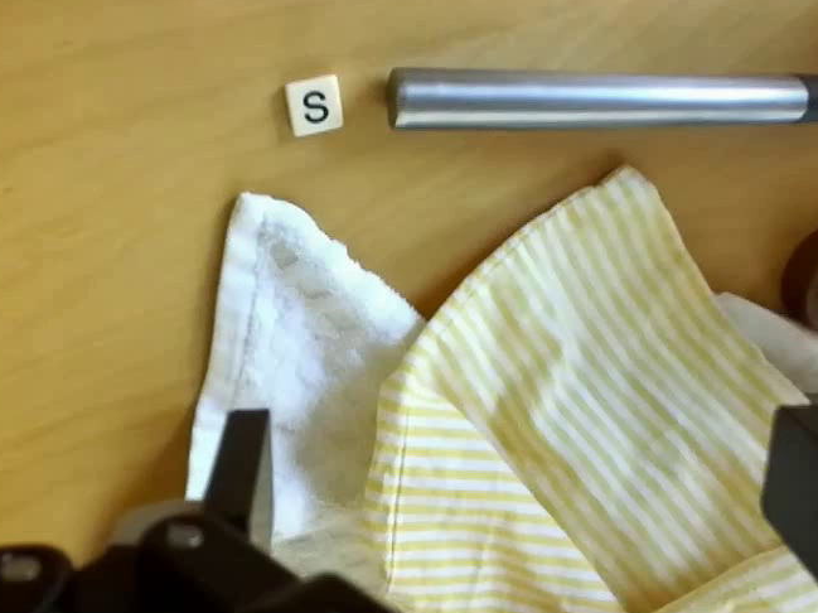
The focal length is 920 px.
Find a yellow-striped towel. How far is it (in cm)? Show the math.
Position in the image: (582, 396)
Endpoints: (366, 501), (803, 400)
Size in pixels = √((803 - 366)² + (501 - 400)²) = 449 px
Actual size ≈ 18.4 cm
Distance = focal length × actual size / size in pixels = 920 × 18.4 / 449 = 37.7 cm
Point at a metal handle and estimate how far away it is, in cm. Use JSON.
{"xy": [443, 100], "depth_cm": 31.8}
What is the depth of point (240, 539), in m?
0.115
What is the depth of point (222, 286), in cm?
34.5
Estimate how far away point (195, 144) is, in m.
0.324
